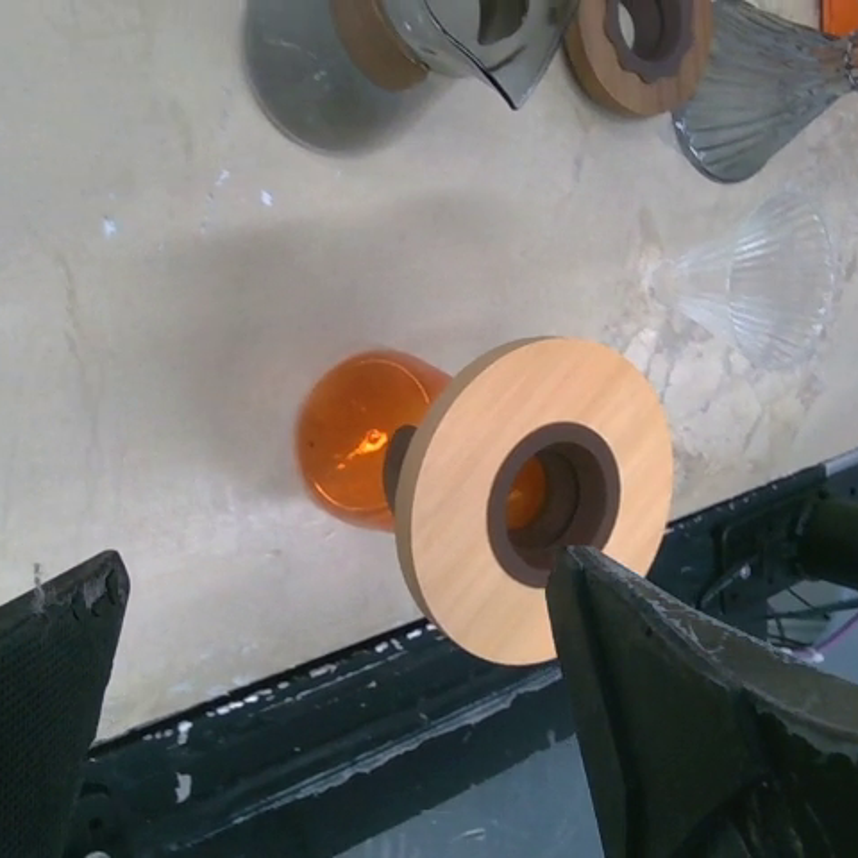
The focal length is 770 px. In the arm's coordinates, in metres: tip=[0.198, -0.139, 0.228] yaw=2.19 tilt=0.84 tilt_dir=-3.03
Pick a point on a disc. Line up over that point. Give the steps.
Disc: at (551, 403)
Where the gripper would land: (136, 436)
Error right in the picture ≈ 0.115 m
Error up in the picture ≈ 0.021 m
Picture right, in the arm's axes = (cos(yaw), sin(yaw)) = (cos(2.19), sin(2.19)) = (-0.580, 0.814)
Picture up, in the arm's axes = (-sin(yaw), cos(yaw)) = (-0.814, -0.580)
Move = error right × picture right + error up × picture up = 0.115 × (-0.580, 0.814) + 0.021 × (-0.814, -0.580) = (-0.084, 0.081) m
Goal = tip + move = (0.198, -0.139) + (-0.084, 0.081) = (0.114, -0.058) m
Length of the move = √((-0.084)² + 0.081²) = 0.117 m
Already lined up (within 0.02 m)? 0.117 ≥ 0.02, so no
